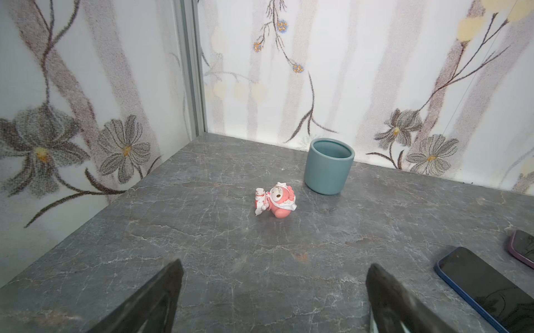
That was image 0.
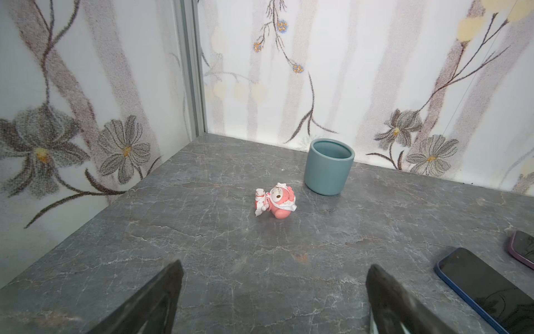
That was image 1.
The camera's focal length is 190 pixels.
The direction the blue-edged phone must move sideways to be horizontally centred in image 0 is left.
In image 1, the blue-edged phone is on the right.
